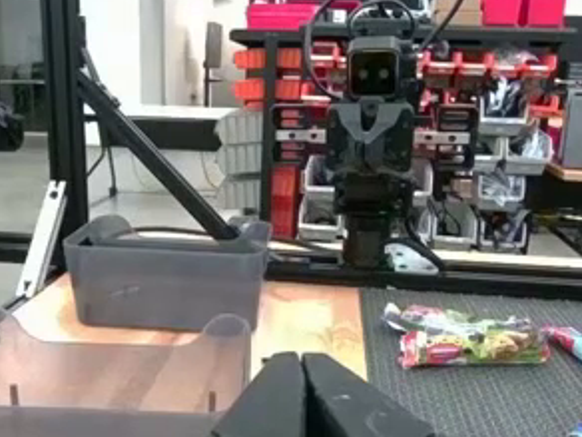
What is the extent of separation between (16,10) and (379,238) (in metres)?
4.238

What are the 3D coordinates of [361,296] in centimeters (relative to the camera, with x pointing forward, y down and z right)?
(75.0, 9.0, 8.0)

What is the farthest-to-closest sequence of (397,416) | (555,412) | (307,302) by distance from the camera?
1. (307,302)
2. (555,412)
3. (397,416)

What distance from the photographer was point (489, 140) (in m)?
2.471

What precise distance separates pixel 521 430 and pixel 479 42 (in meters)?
2.159

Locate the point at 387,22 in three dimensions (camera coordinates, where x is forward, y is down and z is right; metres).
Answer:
(0.671, -0.194, 0.095)

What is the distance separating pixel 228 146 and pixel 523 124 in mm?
1454

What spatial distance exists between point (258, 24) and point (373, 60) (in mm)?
2467

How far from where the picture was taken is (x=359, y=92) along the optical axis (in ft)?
2.042

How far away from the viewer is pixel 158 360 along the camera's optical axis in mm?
484

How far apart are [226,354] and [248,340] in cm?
2.5

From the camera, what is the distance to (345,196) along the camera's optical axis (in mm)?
754

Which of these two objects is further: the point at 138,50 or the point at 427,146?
the point at 138,50

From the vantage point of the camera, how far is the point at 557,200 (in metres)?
2.651

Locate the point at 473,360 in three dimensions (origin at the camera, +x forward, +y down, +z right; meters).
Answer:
(0.579, 0.126, 0.160)

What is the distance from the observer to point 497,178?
8.197ft

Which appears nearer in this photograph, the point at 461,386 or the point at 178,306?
the point at 461,386

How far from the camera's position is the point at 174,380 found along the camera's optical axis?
479 mm

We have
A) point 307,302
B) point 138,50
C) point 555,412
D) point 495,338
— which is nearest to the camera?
point 555,412

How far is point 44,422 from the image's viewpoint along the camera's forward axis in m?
0.309

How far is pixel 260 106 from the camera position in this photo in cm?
308.9

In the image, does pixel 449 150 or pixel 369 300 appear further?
pixel 369 300

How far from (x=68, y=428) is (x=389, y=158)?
1.211ft
